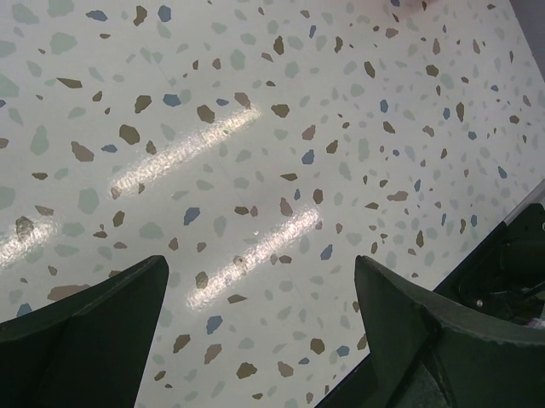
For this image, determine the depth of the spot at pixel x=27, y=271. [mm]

About 257 mm

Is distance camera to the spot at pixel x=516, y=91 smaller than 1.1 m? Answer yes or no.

Yes

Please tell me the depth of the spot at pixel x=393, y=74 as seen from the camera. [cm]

About 39.9 cm

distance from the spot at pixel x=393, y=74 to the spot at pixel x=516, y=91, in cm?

About 22.5 cm

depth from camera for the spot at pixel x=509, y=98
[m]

About 0.474 m

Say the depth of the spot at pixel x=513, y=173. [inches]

About 18.4 in

